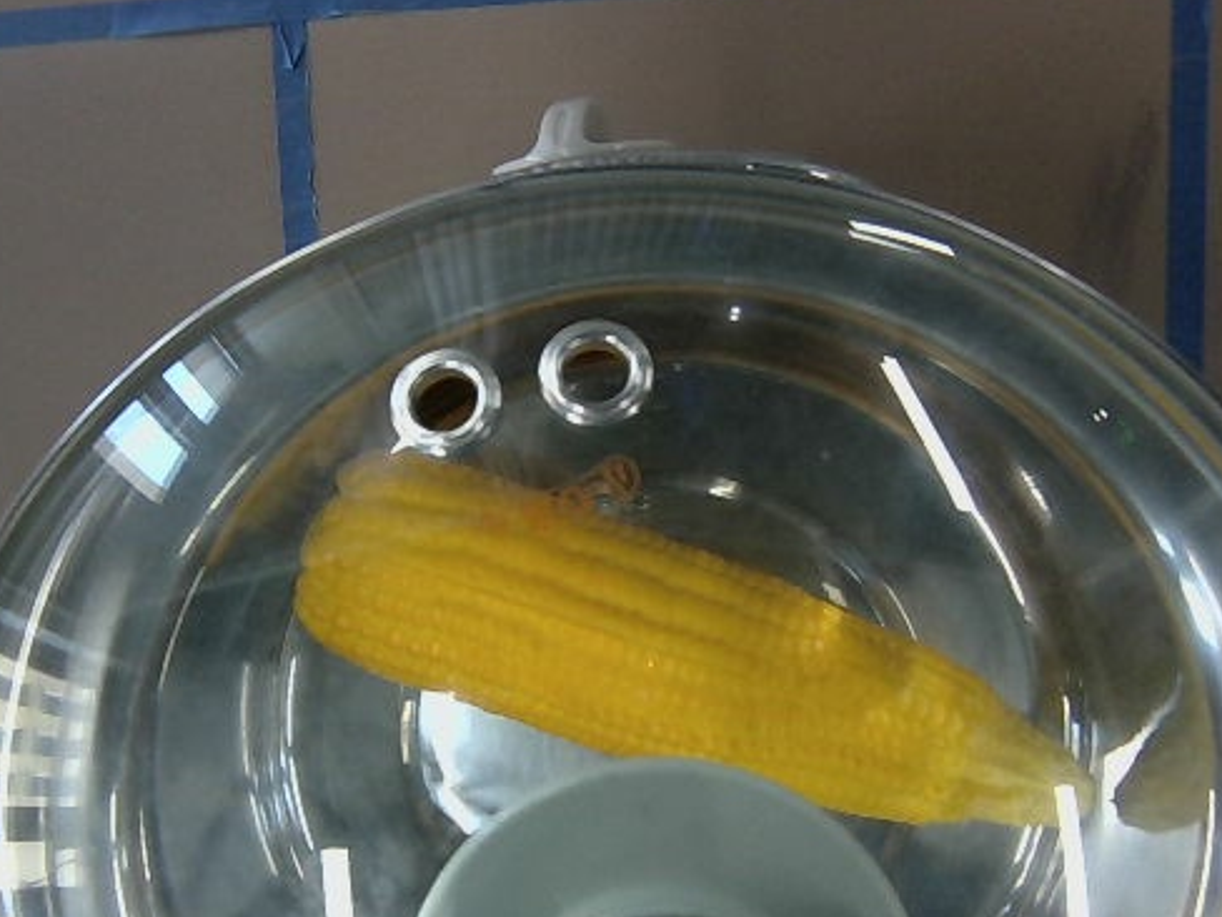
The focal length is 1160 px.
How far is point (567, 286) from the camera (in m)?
0.207
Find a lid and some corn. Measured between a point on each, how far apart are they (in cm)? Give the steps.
Lid: pixel (181, 823), depth ≈ 24.2 cm
Corn: pixel (609, 635), depth ≈ 23.7 cm
Gap in the image plane ≈ 9.8 cm
Depth gap = 24.2 − 23.7 = 0.5 cm
Distance = √(gap in the image plane² + depth gap²) = √(9.8² + 0.5²) = 9.8 cm
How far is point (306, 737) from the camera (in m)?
0.270
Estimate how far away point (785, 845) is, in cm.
15.9
